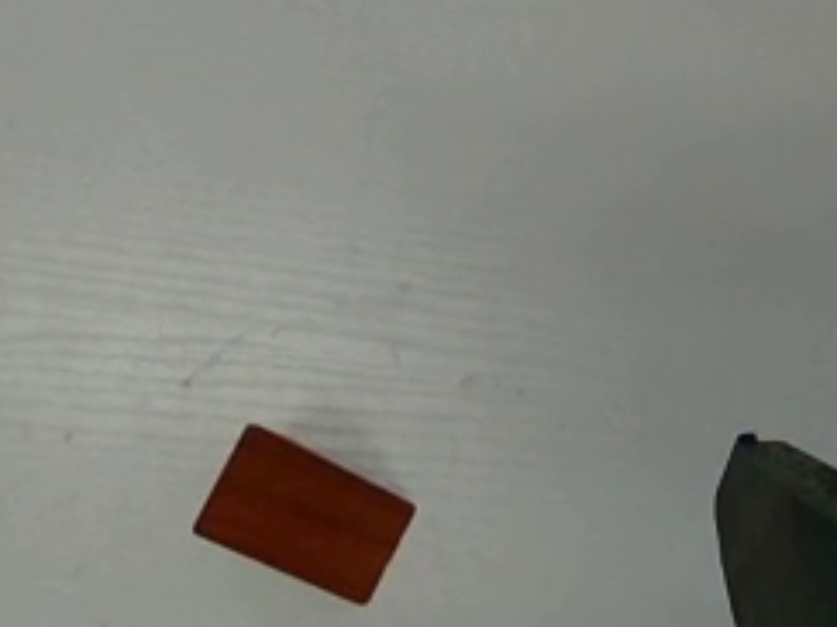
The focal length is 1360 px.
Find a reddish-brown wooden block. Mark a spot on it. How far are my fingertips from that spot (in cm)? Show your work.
Where the fingertips would meet: pixel (305, 467), depth ≈ 14.9 cm
Reddish-brown wooden block: pixel (291, 508), depth ≈ 33.0 cm
Ahead = object depth − fingertip depth = 33.0 − 14.9 = 18.1 cm
Right of the fingertips ≈ -0.3 cm
Down from the fingertips ≈ 3.5 cm
Distance = √(ahead² + right² + down²) = √(18.1² + (-0.3)² + 3.5²) = 18.4 cm
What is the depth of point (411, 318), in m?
0.359
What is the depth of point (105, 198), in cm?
37.7
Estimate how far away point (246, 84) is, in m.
0.377
